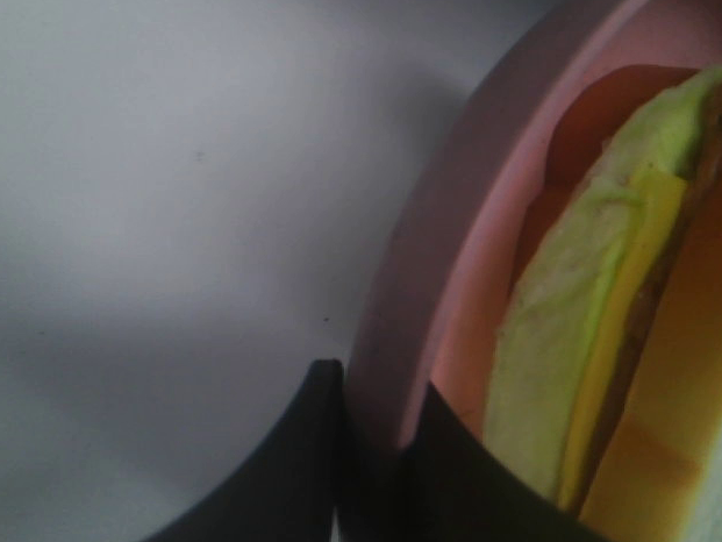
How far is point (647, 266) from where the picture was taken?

Around 11.6 cm.

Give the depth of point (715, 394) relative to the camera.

Around 10.7 cm.

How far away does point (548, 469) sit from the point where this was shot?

Around 11.5 cm.

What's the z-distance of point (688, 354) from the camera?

Around 11.0 cm.

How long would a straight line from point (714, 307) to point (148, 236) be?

Around 16.2 cm.

